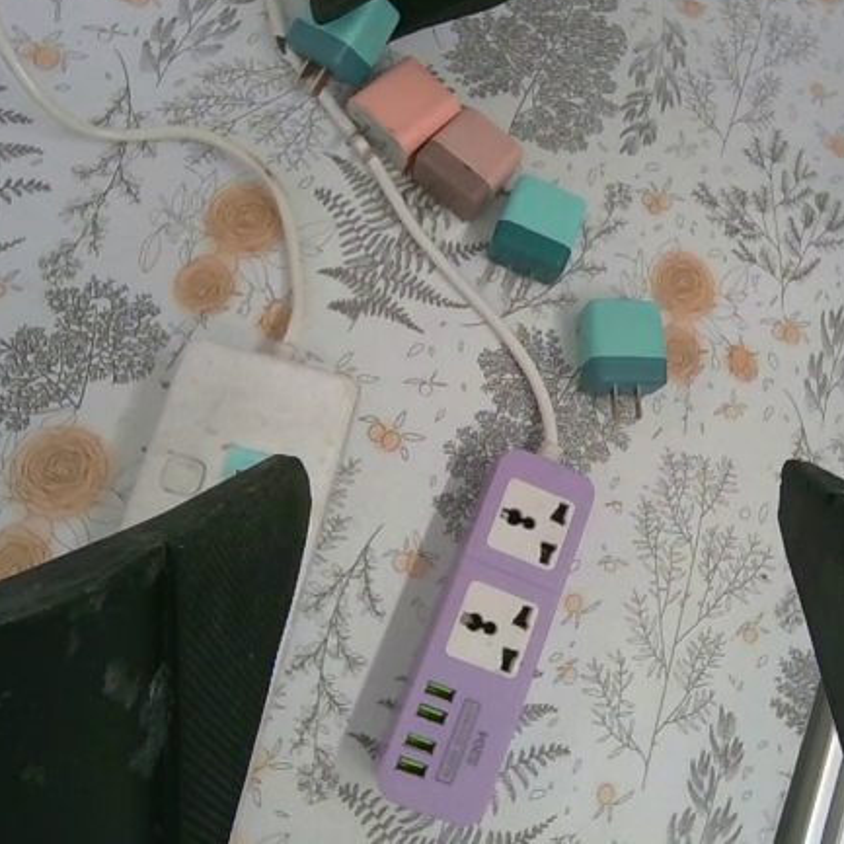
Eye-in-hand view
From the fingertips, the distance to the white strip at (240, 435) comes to 223 mm.
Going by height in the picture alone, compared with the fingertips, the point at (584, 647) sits lower.
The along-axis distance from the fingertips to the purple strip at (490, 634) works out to 48 mm.
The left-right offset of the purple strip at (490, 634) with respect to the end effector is 21 mm to the left.
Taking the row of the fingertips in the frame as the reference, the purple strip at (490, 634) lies below it.
